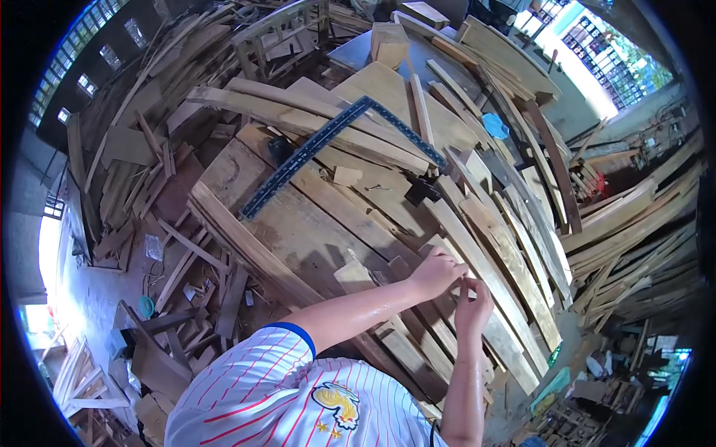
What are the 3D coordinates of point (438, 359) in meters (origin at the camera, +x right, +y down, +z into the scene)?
(0.183, 0.324, 0.477)

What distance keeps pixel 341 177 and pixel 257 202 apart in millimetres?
209

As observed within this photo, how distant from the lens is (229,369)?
0.176 m

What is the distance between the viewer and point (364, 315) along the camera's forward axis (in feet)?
1.225

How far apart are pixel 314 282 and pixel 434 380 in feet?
1.187

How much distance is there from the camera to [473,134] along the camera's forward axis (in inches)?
25.71

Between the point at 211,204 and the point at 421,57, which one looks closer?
the point at 211,204

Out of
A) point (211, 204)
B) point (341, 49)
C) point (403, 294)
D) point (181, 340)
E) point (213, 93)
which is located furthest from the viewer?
point (181, 340)

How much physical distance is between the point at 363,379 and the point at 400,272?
0.248 meters

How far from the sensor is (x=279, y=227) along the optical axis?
51.3 cm

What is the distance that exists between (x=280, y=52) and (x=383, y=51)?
1.350 meters

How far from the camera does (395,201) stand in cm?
55.6

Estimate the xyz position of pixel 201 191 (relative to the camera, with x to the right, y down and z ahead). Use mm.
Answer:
(-415, -92, 475)

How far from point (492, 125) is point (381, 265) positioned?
0.685m

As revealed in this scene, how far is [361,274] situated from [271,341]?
0.787ft

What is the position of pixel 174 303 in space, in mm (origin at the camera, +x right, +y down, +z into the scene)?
(-1352, 546, 1148)

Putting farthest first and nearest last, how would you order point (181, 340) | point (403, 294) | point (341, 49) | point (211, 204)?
point (181, 340) > point (341, 49) > point (211, 204) > point (403, 294)

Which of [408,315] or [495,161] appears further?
[495,161]

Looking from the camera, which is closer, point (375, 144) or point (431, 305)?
point (431, 305)

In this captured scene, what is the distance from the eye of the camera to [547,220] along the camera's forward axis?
0.578m

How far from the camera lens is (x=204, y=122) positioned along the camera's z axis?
4.201 ft

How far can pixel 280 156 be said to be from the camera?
1.731ft

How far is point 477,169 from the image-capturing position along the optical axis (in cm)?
60.9
